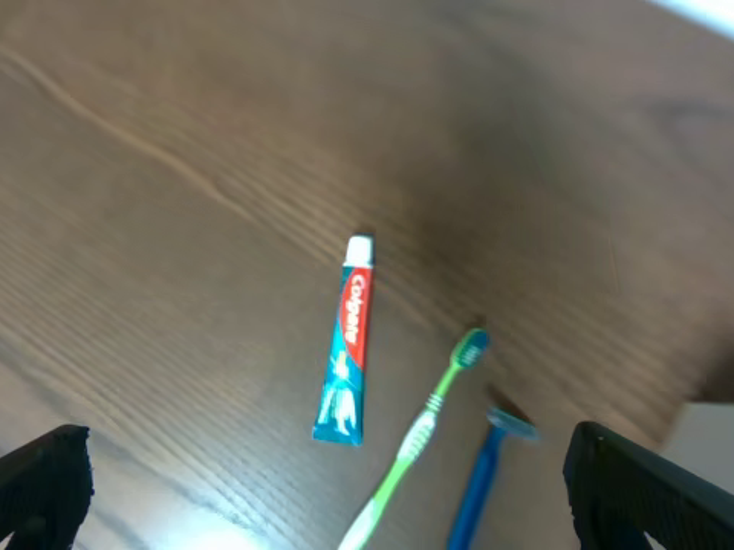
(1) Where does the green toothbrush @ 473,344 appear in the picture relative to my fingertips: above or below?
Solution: above
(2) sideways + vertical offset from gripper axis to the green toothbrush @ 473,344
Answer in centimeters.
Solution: right: 11.2 cm, down: 13.0 cm
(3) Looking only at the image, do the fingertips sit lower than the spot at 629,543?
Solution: no
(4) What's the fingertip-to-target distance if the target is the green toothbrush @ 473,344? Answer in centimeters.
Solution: 28.7 cm
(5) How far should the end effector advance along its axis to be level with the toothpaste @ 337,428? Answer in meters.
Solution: 0.195 m
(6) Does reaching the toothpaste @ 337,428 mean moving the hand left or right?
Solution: right
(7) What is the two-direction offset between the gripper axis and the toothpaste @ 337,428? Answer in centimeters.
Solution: right: 1.3 cm, down: 17.7 cm
